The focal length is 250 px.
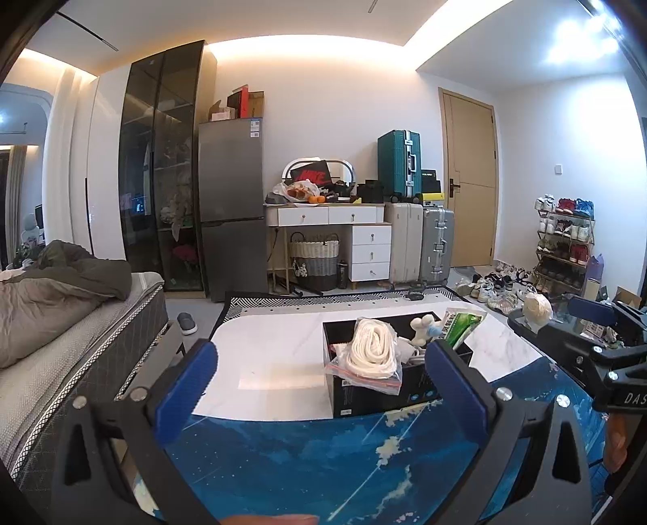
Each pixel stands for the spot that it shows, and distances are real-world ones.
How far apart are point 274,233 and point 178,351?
1.250m

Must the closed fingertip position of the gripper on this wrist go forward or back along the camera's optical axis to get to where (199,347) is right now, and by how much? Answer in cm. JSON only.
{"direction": "back", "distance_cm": 4.1}

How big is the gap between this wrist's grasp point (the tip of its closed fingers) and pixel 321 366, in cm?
23.8

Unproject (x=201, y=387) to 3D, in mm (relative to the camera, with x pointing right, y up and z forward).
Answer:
(-48, -48, 84)

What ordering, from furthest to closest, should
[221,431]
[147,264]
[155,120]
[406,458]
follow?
[147,264] → [155,120] → [221,431] → [406,458]

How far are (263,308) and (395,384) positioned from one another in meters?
1.617

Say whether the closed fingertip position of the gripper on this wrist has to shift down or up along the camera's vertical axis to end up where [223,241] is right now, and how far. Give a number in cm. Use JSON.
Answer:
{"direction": "up", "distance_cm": 23.2}

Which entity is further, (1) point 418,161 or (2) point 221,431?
(1) point 418,161

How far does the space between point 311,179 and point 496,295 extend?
1.850 meters

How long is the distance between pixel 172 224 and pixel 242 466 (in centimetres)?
198.0

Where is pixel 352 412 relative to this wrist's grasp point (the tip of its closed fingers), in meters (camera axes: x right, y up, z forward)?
(0.034, -0.126, 0.114)

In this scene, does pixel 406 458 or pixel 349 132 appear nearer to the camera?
pixel 406 458

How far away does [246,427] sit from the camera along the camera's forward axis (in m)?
0.227

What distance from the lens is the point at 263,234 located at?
1768 millimetres

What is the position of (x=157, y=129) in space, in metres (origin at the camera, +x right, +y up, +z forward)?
(-1.332, 1.138, 1.456)

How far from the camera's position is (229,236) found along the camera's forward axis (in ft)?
5.602

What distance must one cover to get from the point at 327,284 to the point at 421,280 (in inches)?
32.78

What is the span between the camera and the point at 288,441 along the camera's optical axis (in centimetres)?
21.4

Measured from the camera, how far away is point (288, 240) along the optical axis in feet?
6.930

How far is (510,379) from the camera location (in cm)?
26.0

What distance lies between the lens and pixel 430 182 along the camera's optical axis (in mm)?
1984

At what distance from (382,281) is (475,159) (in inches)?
74.58

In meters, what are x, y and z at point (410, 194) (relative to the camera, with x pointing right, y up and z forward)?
(0.738, 0.617, 1.911)

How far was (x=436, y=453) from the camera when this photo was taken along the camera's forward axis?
0.181 meters

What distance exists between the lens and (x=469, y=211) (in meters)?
2.479

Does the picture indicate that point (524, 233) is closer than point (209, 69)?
No

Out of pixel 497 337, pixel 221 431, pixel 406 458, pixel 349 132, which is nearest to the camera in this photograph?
pixel 406 458
